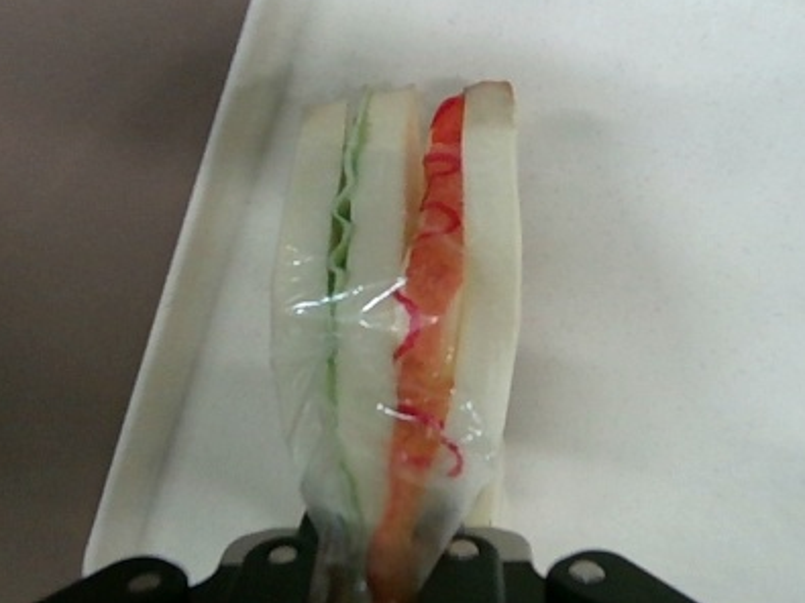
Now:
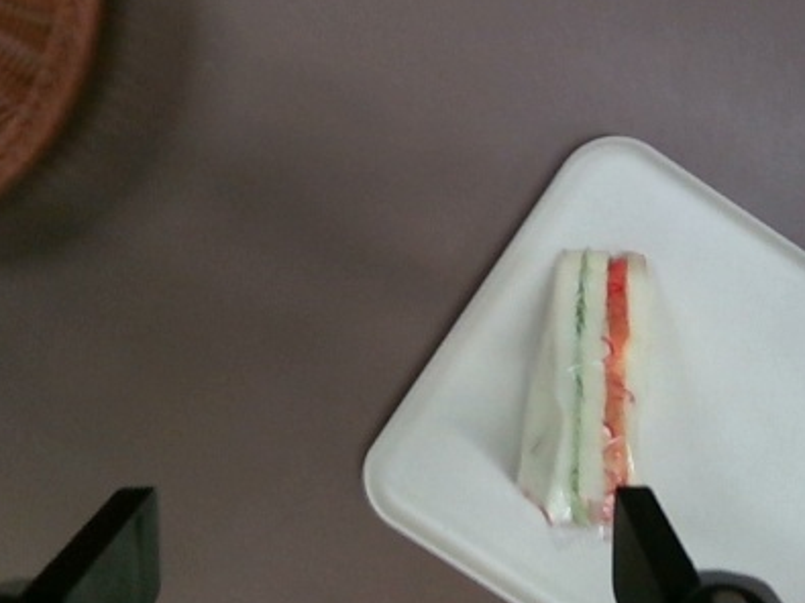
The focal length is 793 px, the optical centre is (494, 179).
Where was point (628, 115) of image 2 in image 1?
out of view
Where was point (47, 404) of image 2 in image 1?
out of view
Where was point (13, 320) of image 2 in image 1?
out of view
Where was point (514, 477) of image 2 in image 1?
hidden
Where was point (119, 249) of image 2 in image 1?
out of view
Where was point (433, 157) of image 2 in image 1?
out of view
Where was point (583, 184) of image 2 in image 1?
out of view
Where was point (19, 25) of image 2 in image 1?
out of view
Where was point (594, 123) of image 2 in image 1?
out of view
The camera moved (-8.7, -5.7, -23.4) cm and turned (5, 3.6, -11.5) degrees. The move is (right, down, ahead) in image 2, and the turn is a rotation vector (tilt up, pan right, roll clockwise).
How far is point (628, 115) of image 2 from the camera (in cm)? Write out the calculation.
In image 1: out of view, so can't triangulate
Estimated depth ≈ 44.0 cm
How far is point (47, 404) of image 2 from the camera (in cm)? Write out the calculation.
In image 1: out of view, so can't triangulate
Estimated depth ≈ 47.1 cm
